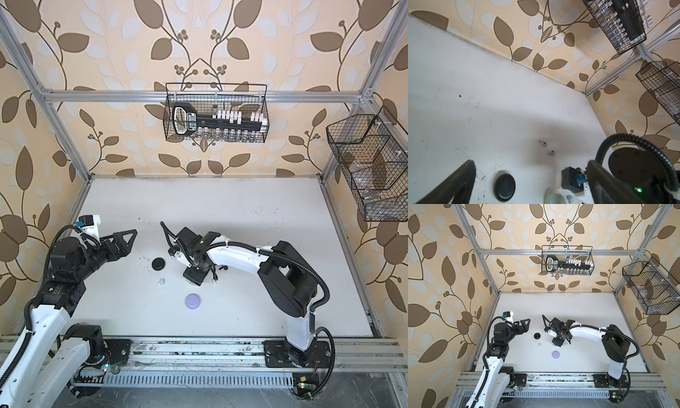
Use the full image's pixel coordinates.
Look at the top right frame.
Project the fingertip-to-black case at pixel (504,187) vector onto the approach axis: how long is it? About 8.2 centimetres
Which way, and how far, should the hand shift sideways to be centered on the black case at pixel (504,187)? Left by 5.6 centimetres
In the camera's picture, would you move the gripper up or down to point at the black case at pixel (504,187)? Down
